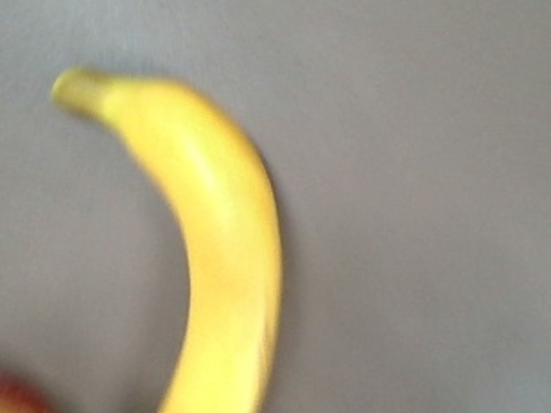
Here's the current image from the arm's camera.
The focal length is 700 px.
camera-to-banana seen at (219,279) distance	25.2 cm
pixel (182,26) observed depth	28.0 cm
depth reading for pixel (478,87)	28.2 cm
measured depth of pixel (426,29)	28.1 cm
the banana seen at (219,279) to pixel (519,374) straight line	13.6 cm
